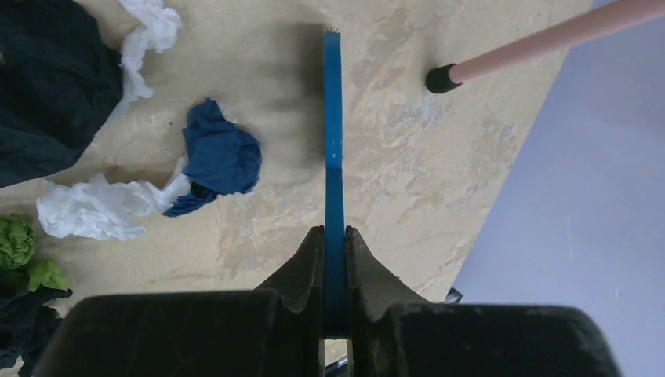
Operator: Which is closer to where the photo was taken from, the dark blue wad at pixel [219, 156] or the spot at pixel [268, 345]?
Robot: the spot at pixel [268, 345]
Operator: Is the spot at pixel [96, 254] located more distant from the camera compared to the thin blue strip at pixel [333, 141]?
Robot: yes
Operator: Please compute the straight-line distance between the spot at pixel [616, 104] and the thin blue strip at pixel [333, 141].
Robot: 386 millimetres
Operator: What's the distance from my viewpoint to the spot at pixel [623, 200]?
Robot: 379 millimetres
Operator: How far apart are the spot at pixel [589, 110] and the dark blue wad at pixel [219, 156] in real space, point to point?
Robot: 417 millimetres
Operator: Which one is deeper in the image, the spot at pixel [378, 121] or the spot at pixel [616, 104]?
Robot: the spot at pixel [616, 104]
Operator: What's the z-distance of the spot at pixel [589, 110] from the camera?
Robot: 388 millimetres
